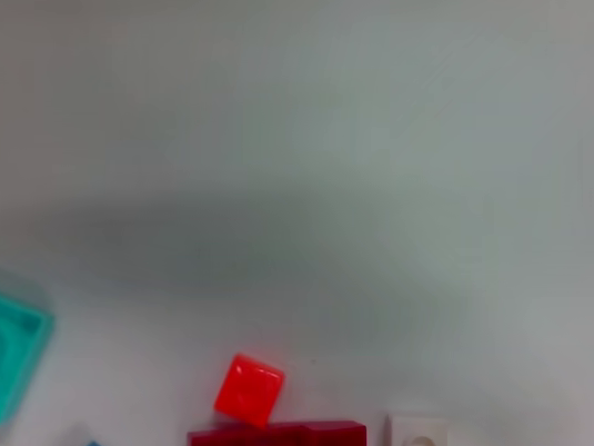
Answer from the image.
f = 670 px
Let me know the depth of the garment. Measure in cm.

I can't find the garment in this picture.

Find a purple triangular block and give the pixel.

I can't see the purple triangular block here.

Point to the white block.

x=418, y=445

